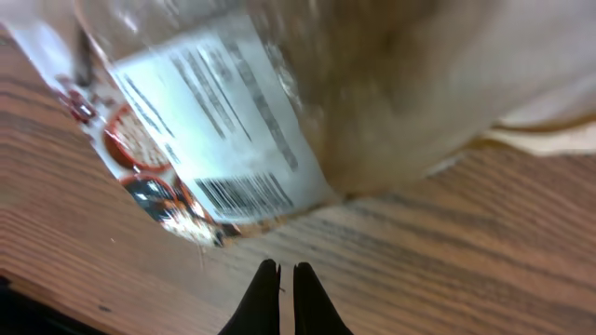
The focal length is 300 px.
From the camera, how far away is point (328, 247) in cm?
12.7

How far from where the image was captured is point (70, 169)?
137mm

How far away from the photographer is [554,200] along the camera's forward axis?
9.8 centimetres

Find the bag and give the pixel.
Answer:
(373,102)

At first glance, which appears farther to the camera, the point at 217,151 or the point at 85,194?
the point at 85,194

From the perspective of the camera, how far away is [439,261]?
0.391 ft

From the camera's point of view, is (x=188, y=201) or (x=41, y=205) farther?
(x=41, y=205)

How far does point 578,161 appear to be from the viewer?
9.1 cm

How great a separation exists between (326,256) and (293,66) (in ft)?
0.316

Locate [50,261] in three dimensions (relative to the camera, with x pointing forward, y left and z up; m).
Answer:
(0.174, 0.142, -0.055)

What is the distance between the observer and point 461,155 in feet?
0.321

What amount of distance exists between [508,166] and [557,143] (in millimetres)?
14

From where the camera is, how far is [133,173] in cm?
8.7

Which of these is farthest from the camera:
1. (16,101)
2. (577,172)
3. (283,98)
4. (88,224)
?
(88,224)

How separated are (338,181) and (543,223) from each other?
0.084m

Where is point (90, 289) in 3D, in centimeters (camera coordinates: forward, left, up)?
(18.0, 12.3, -7.4)

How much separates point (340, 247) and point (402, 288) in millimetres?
33

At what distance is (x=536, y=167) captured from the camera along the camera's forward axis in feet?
0.311
